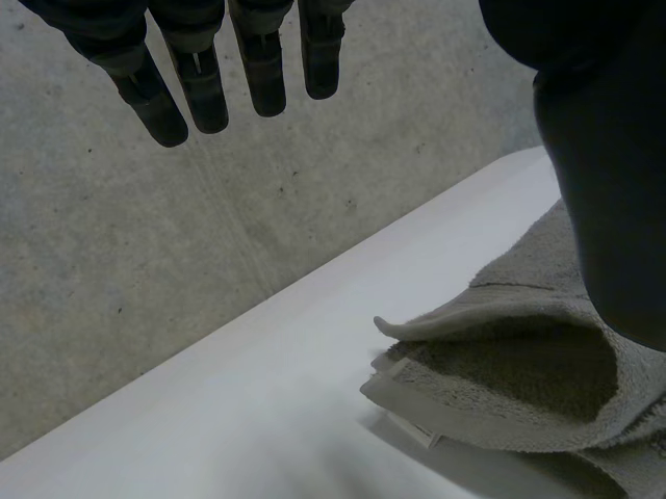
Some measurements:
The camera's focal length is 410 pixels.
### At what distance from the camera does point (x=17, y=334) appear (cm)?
53.1 centimeters

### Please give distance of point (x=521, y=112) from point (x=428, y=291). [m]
0.751 meters

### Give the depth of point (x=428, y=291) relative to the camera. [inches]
18.1 inches

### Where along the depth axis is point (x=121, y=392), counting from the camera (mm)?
569 millimeters

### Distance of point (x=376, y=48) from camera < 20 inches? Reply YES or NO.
NO

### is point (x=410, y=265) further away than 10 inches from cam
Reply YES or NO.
YES

